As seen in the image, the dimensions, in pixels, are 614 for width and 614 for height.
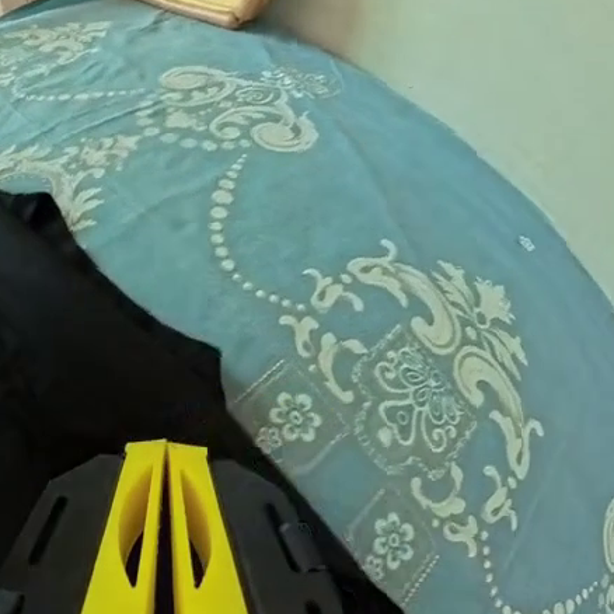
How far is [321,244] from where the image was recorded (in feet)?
1.403

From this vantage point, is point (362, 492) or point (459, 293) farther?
point (459, 293)

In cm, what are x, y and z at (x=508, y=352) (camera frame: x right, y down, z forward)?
(23.5, 3.4, 44.9)

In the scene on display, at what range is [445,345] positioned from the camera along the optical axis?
1.351ft

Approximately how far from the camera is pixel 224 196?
0.426 meters

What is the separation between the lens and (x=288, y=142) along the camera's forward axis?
530 mm

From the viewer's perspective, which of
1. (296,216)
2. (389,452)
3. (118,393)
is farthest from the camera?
(296,216)

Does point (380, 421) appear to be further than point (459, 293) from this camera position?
No

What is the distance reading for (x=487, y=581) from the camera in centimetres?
28.8

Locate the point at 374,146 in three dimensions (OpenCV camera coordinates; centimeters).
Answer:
(11.0, -23.8, 59.7)

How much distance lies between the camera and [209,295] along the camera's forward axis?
1.124 ft

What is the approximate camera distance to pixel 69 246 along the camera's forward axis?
1.043ft

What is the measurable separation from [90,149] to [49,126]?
8.8 cm

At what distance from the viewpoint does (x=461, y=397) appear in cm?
38.5

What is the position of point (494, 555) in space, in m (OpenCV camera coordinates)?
(0.189, 0.198, 0.304)

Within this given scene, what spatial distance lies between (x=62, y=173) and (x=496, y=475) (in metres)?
0.541

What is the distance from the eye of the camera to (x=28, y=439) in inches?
8.18

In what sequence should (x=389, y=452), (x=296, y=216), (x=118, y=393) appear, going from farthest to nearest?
(x=296, y=216) > (x=389, y=452) > (x=118, y=393)

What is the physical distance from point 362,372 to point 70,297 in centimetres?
24.8

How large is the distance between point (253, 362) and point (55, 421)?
16.1cm

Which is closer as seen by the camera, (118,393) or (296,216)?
(118,393)

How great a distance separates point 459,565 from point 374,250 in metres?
0.318

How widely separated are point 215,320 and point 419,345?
0.657 feet
